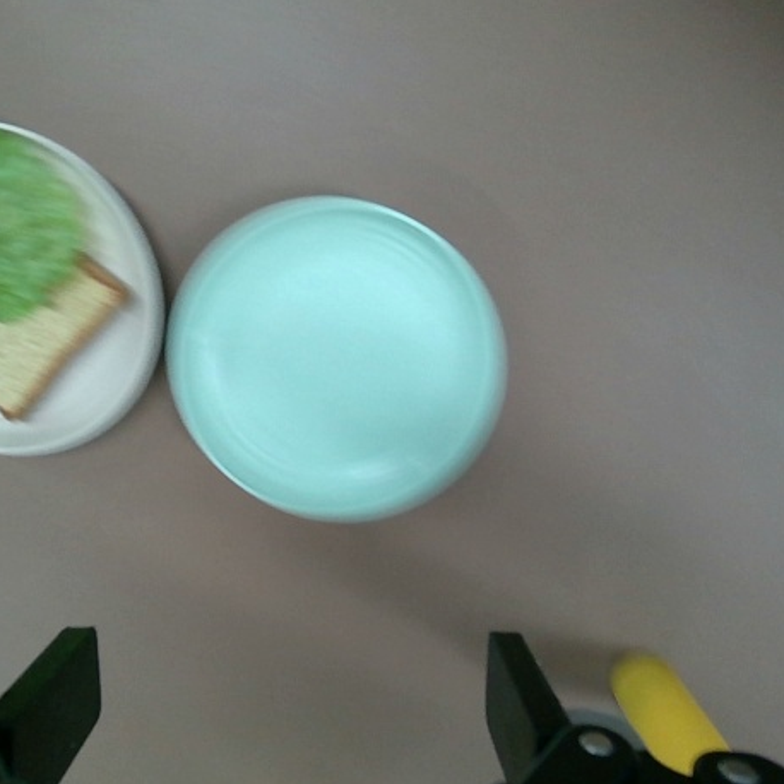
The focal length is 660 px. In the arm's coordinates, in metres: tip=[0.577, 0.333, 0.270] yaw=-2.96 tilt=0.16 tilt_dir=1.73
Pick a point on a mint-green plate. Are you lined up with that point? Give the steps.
Mint-green plate: at (336, 353)
Where the gripper would land: (322, 384)
Offset right in the picture ≈ 0.009 m
Offset up in the picture ≈ 0.020 m
Picture right, in the arm's axes = (cos(yaw), sin(yaw)) = (cos(-2.96), sin(-2.96)) = (-0.984, -0.181)
Picture up, in the arm's axes = (-sin(yaw), cos(yaw)) = (0.181, -0.984)
Move = offset right × picture right + offset up × picture up = 0.009 × (-0.984, -0.181) + 0.020 × (0.181, -0.984) = (-0.005, -0.021) m
Target = tip + move = (0.577, 0.333) + (-0.005, -0.021) = (0.572, 0.312) m
Distance to move = √((-0.005)² + (-0.021)²) = 0.022 m
Lined up (within 0.02 m)? 0.022 ≥ 0.02, so no
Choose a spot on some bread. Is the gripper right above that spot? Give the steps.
Bread: at (14, 360)
Where the gripper would land: (322, 384)
Offset right in the picture ≈ -0.188 m
Offset up in the picture ≈ 0.021 m
Picture right, in the arm's axes = (cos(yaw), sin(yaw)) = (cos(-2.96), sin(-2.96)) = (-0.984, -0.181)
Picture up, in the arm's axes = (-sin(yaw), cos(yaw)) = (0.181, -0.984)
Move = offset right × picture right + offset up × picture up = -0.188 × (-0.984, -0.181) + 0.021 × (0.181, -0.984) = (0.189, 0.013) m
Target = tip + move = (0.577, 0.333) + (0.189, 0.013) = (0.766, 0.346) m
Distance to move = √(0.189² + 0.013²) = 0.189 m
Lined up (within 0.02 m)? 0.189 ≥ 0.02, so no
